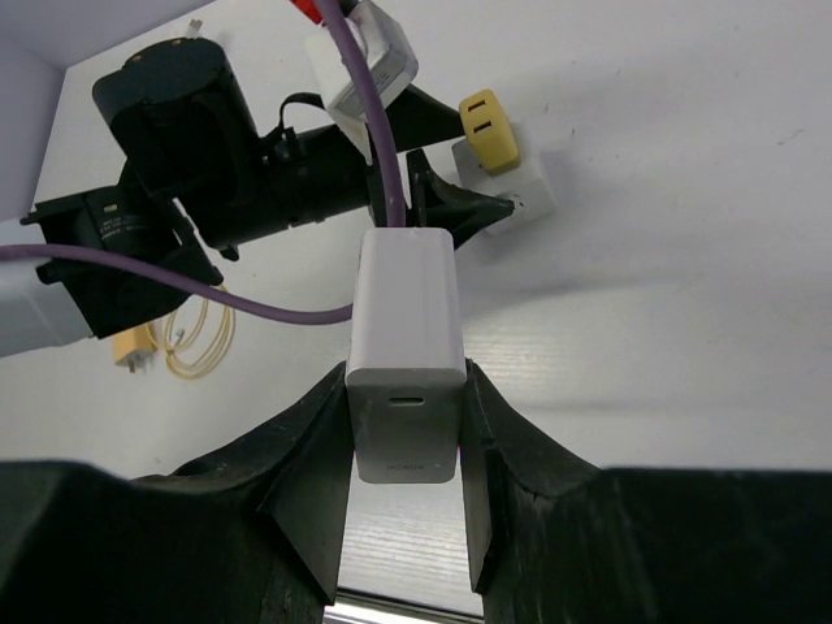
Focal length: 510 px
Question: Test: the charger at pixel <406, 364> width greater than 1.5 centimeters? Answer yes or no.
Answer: Yes.

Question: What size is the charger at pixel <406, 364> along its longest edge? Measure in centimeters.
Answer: 7.4 centimeters.

